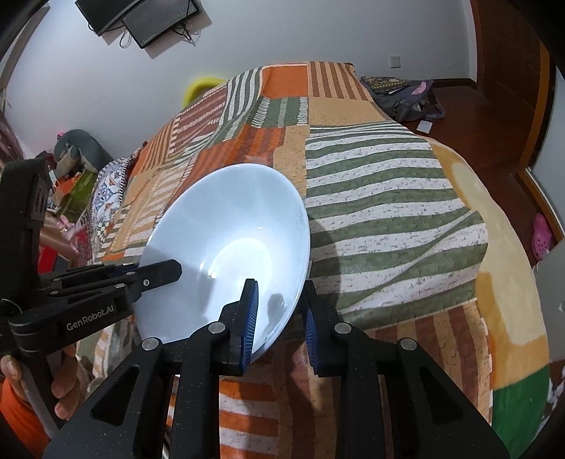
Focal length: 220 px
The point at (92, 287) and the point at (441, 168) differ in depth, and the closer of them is the point at (92, 287).
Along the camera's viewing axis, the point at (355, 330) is 2.9 in out.
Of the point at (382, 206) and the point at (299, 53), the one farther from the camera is the point at (299, 53).
